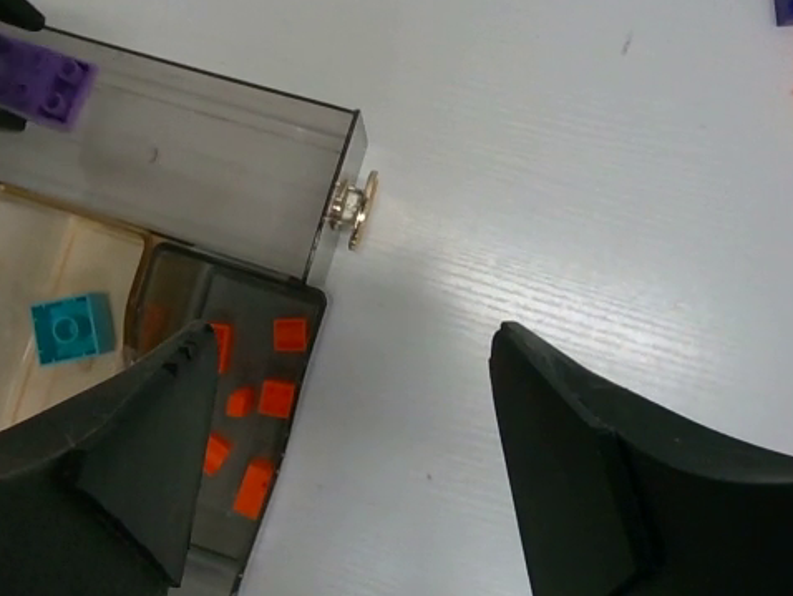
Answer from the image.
If we cropped this photo down to only its left half, would the teal-blue square plastic brick near 75,326 still be in it? yes
Is the claim 'the lilac brick near 38,82 is not on the right side of the photo' correct? yes
